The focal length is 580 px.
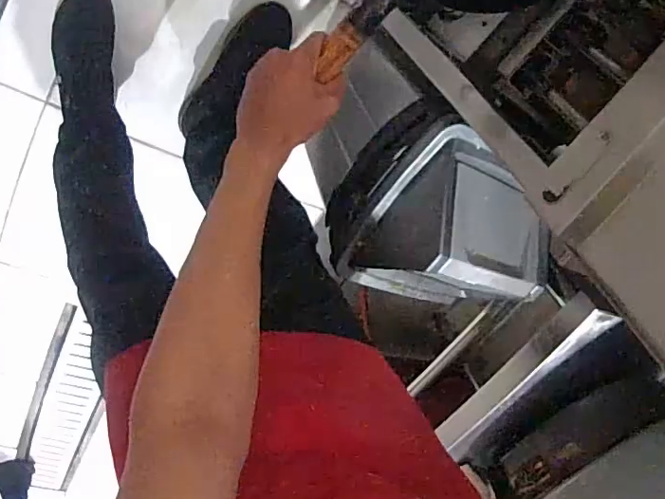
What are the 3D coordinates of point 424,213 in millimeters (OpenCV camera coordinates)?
(114, -45, 712)

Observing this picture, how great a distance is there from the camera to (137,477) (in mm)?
302

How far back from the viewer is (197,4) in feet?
2.999

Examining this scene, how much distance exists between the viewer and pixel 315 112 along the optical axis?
53.4 centimetres

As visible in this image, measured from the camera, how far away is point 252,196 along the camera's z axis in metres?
0.467

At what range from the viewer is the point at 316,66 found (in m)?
0.528

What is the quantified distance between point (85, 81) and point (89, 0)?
13.8 cm

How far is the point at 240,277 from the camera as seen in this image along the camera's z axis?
421mm

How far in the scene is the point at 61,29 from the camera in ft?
2.816

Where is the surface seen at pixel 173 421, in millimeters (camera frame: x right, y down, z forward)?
(-94, 100, 319)

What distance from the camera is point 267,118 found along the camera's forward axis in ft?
1.626

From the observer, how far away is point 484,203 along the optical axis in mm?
717

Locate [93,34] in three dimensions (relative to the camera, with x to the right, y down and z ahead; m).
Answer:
(-0.407, -0.330, 0.854)
